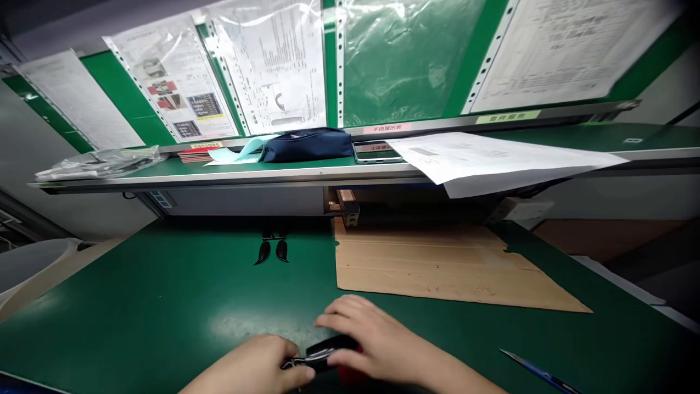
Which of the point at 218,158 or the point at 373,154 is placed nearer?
the point at 218,158

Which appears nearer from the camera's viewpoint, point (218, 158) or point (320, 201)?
point (218, 158)

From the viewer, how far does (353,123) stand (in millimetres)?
457

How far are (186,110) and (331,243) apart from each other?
69.3cm

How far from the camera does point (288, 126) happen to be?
1.418ft

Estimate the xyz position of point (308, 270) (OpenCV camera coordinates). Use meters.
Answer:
(-0.122, 0.294, 0.515)

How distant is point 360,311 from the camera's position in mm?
294

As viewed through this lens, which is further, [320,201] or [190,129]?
[320,201]

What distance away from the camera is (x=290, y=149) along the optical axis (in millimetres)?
333

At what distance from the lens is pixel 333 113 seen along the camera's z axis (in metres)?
0.43

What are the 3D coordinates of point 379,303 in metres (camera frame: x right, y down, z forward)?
(0.067, 0.353, 0.482)

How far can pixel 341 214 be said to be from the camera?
781mm

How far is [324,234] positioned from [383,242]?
0.20 metres

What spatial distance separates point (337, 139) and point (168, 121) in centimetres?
50.6

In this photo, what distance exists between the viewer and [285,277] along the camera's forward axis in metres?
0.49

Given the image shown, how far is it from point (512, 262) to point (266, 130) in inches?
33.30

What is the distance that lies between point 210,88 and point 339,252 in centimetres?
70.1

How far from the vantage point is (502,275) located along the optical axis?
0.60 m

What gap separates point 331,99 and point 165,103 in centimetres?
44.0

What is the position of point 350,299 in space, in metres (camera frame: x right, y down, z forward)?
(-0.003, 0.237, 0.322)

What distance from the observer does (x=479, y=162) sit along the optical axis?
1.120 ft
